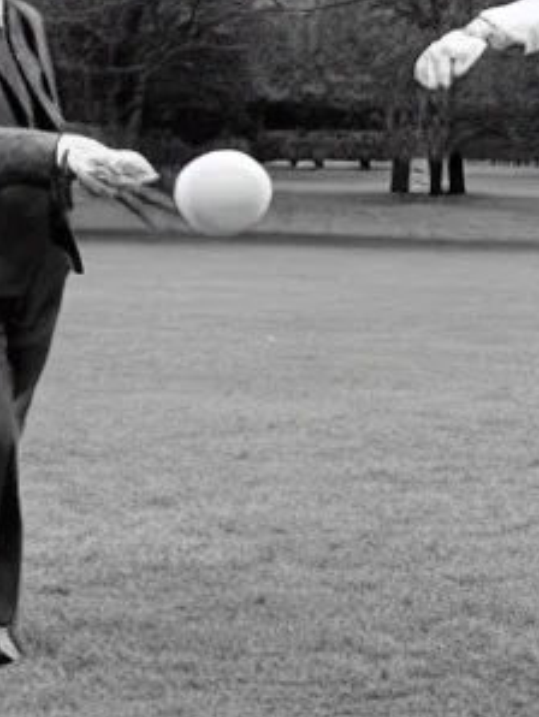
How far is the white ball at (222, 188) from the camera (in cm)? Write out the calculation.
Opposite edges: (173, 193), (272, 193)
Actual size ≈ 25.2 cm
Size in the image = 272 − 173 = 99 px
Focal length ≈ 1770 px
Depth = focal length × actual size ÷ size in the image = 1770 × 25.2 ÷ 99 = 450.5 cm
